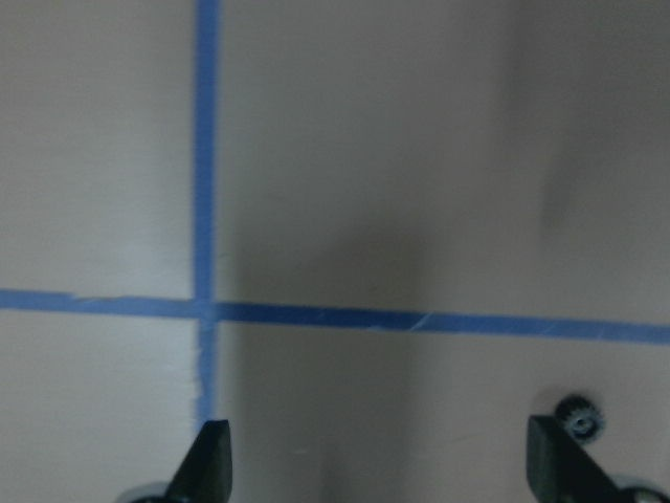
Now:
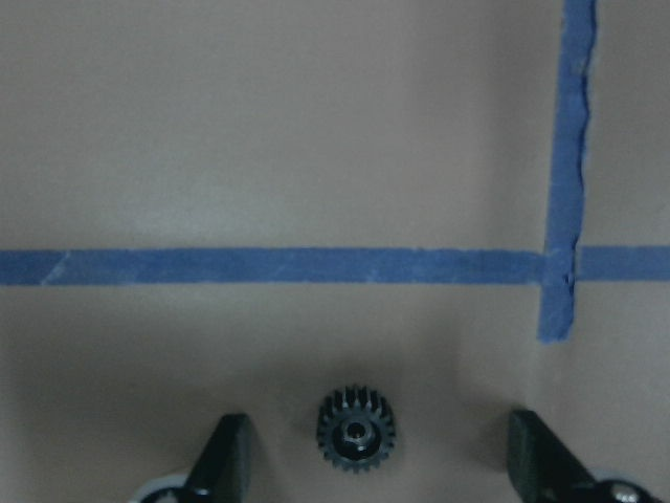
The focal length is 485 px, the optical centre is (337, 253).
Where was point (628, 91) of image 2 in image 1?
out of view
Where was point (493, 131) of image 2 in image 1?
out of view
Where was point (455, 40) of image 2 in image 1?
out of view
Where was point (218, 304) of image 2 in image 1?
[510, 346]
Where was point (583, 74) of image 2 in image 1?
out of view
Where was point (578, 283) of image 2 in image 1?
out of view
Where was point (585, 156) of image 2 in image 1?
out of view
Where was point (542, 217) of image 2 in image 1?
out of view
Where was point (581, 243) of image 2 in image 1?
out of view
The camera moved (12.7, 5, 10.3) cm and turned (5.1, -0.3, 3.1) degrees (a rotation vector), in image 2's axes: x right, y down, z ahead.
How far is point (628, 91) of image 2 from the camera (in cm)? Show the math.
Match in image 1: out of view, so can't triangulate
Estimated depth ≈ 12.9 cm
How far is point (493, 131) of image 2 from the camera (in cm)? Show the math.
Match in image 1: out of view, so can't triangulate
Estimated depth ≈ 13.1 cm
